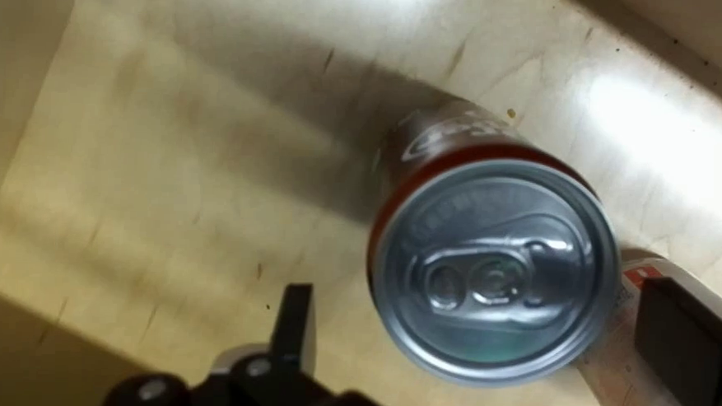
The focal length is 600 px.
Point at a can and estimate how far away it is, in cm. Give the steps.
Pixel: (491, 259)
Endpoints: (371, 232), (617, 258)
Size in the image = √((617 − 371)² + (258 − 232)²) = 247 px
Actual size ≈ 5.6 cm
Distance = focal length × actual size ÷ size in the image = 600 × 5.6 ÷ 247 = 13.6 cm
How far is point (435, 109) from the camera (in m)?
0.22
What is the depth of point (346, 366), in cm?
26.0
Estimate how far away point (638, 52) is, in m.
0.22
